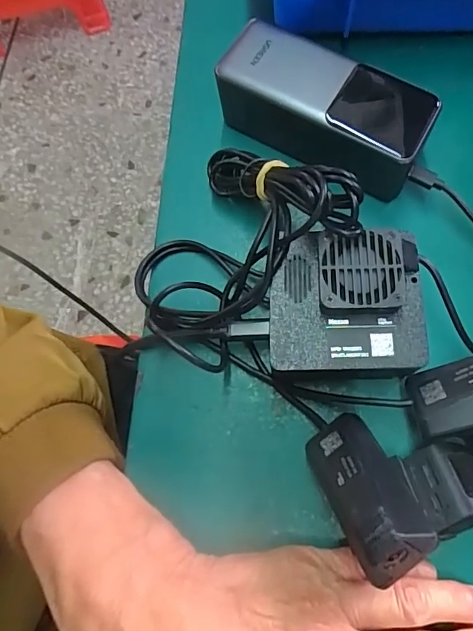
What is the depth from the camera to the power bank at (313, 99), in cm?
28.3
